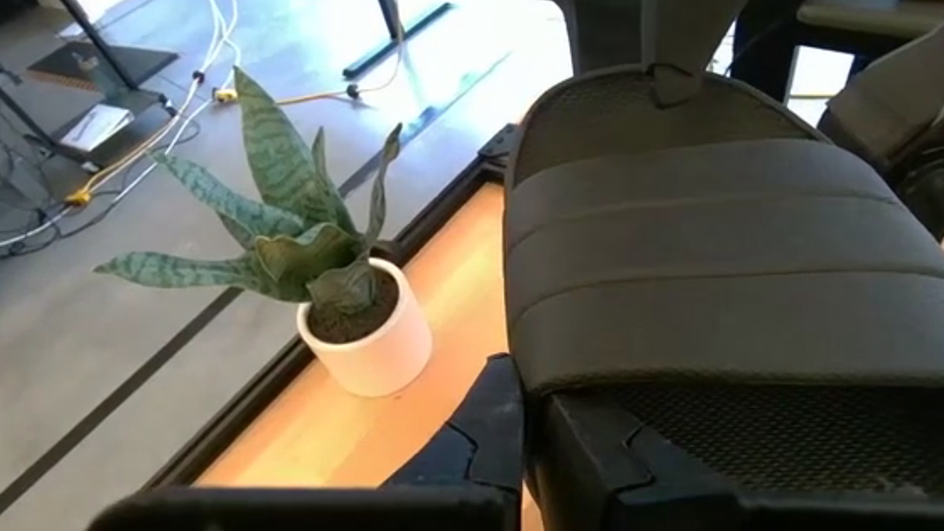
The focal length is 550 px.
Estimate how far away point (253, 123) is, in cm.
38.4
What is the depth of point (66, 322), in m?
2.022
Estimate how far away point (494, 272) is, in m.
0.529
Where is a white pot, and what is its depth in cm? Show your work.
Position in the image: (373, 363)
Edge pixels: (324, 365), (417, 303)
Size in the image = sqrt((417 - 324)^2 + (365 - 303)^2) = 112 px
Physical size: about 8.9 cm
Depth = focal length * physical size / size in the image = 550 * 8.9 / 112 = 43.7 cm
